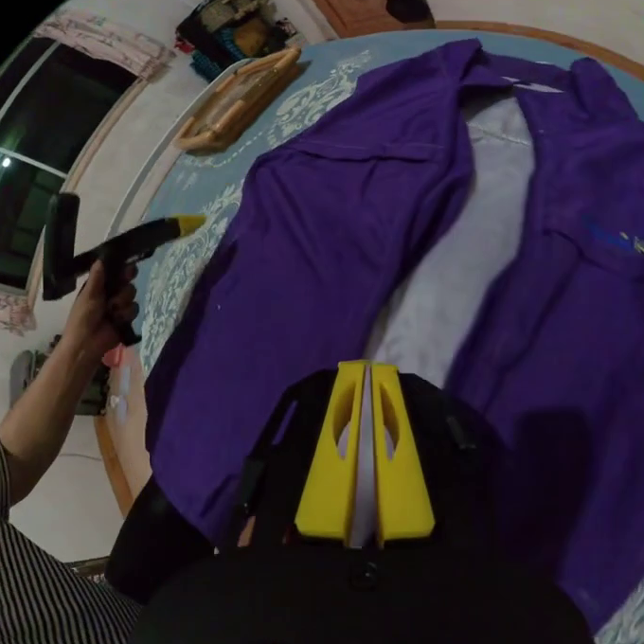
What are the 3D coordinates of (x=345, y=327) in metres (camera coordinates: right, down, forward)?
(0.021, 0.004, 0.241)

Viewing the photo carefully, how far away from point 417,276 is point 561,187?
0.163m

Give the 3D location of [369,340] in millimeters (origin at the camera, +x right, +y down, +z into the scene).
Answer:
(41, 15, 226)

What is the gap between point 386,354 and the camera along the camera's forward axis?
21.3 cm

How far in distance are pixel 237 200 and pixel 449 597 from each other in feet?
1.696

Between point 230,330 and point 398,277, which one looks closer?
point 398,277

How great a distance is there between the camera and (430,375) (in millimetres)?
187

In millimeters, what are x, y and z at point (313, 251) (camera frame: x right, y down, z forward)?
(-11, -78, 292)

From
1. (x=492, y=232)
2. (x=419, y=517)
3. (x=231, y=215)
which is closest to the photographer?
(x=419, y=517)

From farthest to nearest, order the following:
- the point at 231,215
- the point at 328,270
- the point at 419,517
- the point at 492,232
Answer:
the point at 231,215, the point at 328,270, the point at 492,232, the point at 419,517

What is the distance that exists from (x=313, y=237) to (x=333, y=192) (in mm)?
63

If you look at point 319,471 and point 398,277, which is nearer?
point 319,471

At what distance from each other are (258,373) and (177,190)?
64.1cm

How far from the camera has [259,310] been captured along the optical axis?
1.025ft

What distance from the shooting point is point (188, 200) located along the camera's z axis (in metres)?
0.567

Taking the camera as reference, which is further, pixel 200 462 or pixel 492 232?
pixel 200 462

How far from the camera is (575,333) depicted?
0.435 ft

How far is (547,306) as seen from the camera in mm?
148

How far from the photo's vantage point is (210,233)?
45.0 centimetres

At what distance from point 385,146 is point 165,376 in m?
0.450

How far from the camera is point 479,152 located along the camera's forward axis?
22.0 cm

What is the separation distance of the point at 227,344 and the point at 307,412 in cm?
26.5

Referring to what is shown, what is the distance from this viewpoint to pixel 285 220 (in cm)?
33.0
